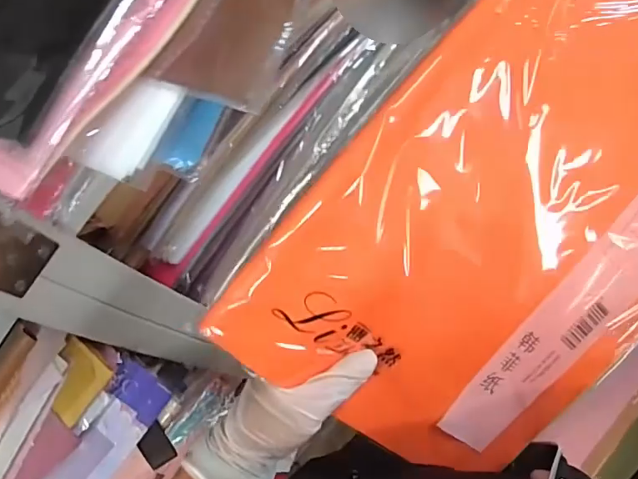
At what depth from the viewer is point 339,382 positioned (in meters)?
0.321

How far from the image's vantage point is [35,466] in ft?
1.352

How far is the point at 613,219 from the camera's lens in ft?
1.077

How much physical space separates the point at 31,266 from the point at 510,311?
34.0 centimetres

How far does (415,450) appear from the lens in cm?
36.0

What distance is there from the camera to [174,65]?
0.695ft

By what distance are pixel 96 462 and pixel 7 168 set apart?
0.418 metres

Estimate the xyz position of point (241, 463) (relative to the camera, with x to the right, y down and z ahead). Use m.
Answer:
(-0.056, 0.159, 0.337)

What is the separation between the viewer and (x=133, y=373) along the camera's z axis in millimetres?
488

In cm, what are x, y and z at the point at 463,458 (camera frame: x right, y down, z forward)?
(11.5, 17.6, 37.3)

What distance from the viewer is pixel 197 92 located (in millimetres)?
216

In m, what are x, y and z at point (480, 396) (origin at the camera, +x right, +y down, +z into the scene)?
(0.122, 0.119, 0.360)

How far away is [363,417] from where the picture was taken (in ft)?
1.137

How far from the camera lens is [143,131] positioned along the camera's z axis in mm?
207

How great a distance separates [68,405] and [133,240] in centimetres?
17.5
